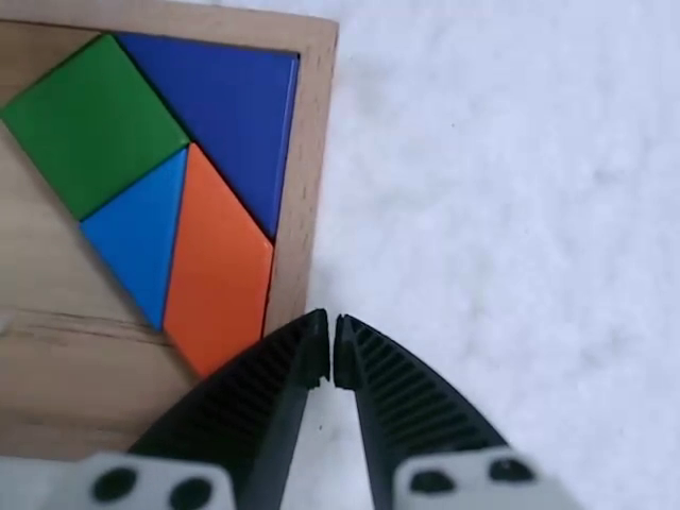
[INFO] estimated 3D distance, the dark blue triangle at pixel (228, 116) to the light blue triangle at pixel (133, 239): 43 mm
[INFO] estimated depth of the light blue triangle at pixel (133, 239): 131 mm
[INFO] the dark blue triangle at pixel (228, 116) observed depth: 133 mm
[INFO] sensor-to-green square at pixel (90, 122) distance: 132 mm
[INFO] the orange parallelogram at pixel (218, 277) camera range: 131 mm
[INFO] the surface at (571, 451) distance to camera: 139 mm
[INFO] the surface at (316, 301) depth value: 138 mm
